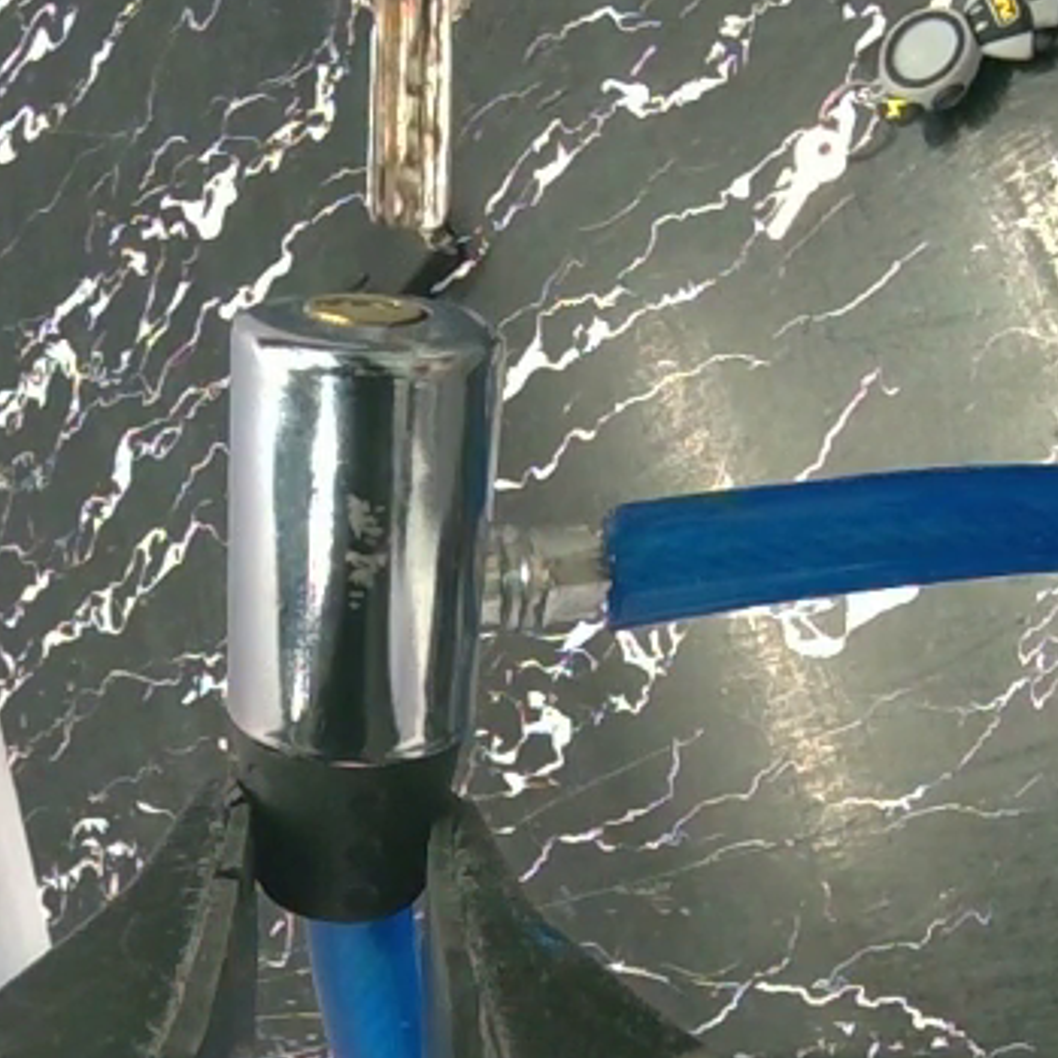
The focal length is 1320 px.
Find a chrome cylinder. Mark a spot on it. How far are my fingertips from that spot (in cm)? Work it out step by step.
Where the fingertips would meet: pixel (340, 817), depth ~ 14.9 cm
Chrome cylinder: pixel (362, 368), depth ~ 10.7 cm
Ahead = object depth - fingertip depth = 10.7 - 14.9 = -4.2 cm
Right of the fingertips ~ 0.2 cm
Down from the fingertips ~ -4.1 cm
Distance = sqrt(ahead**2 + right**2 + down**2) = sqrt((-4.2)**2 + 0.2**2 + (-4.1)**2) = 5.9 cm
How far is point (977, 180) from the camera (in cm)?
37.9
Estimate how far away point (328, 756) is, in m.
0.122
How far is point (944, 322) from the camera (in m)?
0.388
